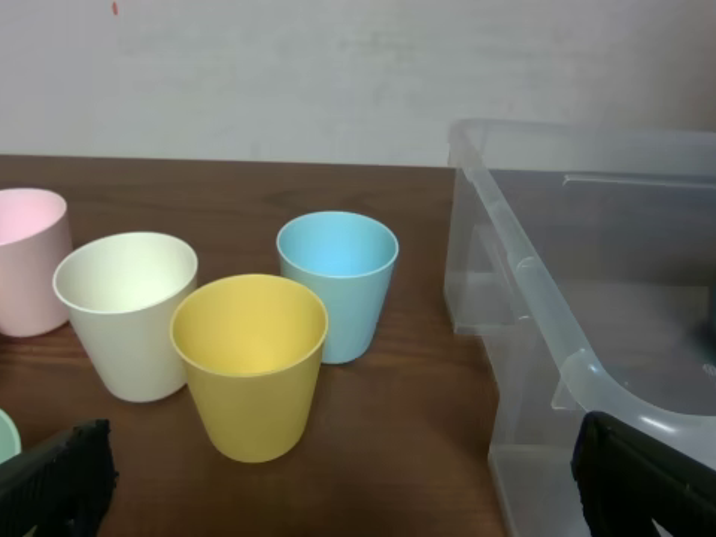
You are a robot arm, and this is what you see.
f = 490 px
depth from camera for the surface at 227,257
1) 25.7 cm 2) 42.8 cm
2)
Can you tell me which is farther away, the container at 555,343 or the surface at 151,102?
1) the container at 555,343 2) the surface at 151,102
2)
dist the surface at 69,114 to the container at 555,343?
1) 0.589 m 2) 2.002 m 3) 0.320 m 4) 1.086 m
1)
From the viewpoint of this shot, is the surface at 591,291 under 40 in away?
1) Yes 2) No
1)
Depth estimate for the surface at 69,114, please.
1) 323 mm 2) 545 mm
2)
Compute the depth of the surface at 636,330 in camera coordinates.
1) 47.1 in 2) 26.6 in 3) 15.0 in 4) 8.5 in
3)
